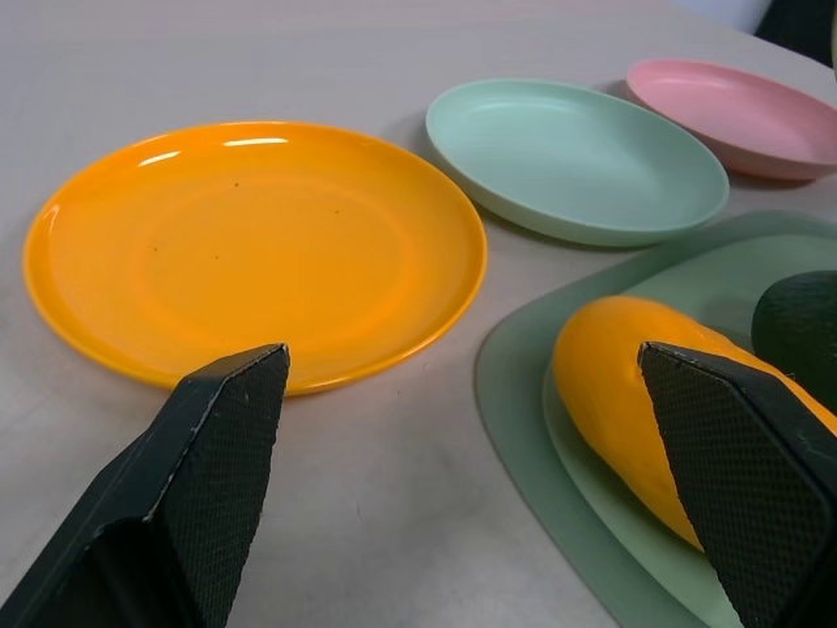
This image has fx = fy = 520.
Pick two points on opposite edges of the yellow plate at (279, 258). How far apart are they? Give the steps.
Physical size ≈ 19.0 cm
Edges: (23, 242), (485, 271)
Size in pixels = √((485 - 23)² + (271 - 242)²) = 463 px
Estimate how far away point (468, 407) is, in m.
0.195
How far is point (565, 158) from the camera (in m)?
0.351
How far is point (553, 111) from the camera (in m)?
0.396
